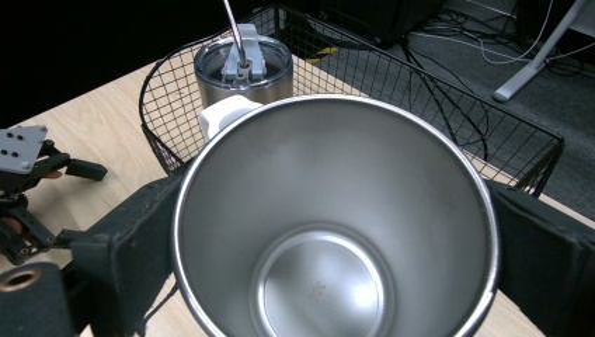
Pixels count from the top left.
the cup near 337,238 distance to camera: 12 centimeters
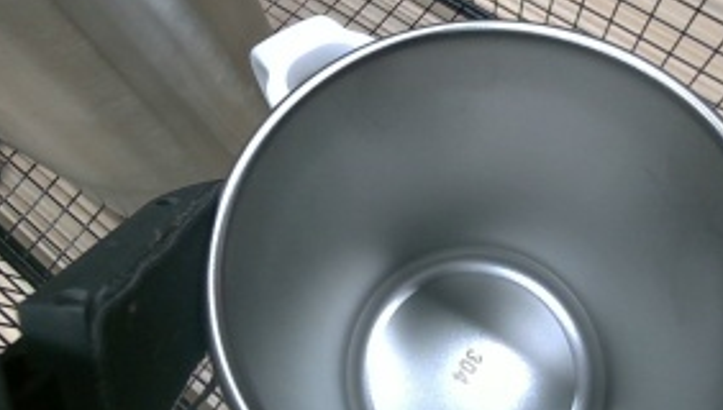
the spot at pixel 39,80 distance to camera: 13 centimeters
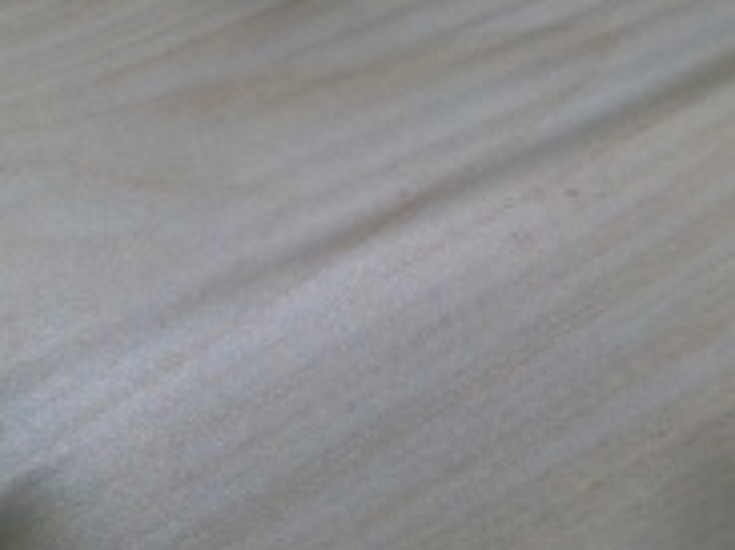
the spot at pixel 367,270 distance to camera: 12 centimeters
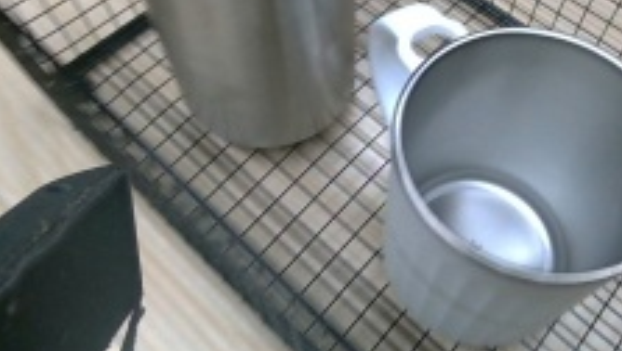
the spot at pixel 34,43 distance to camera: 34 centimeters
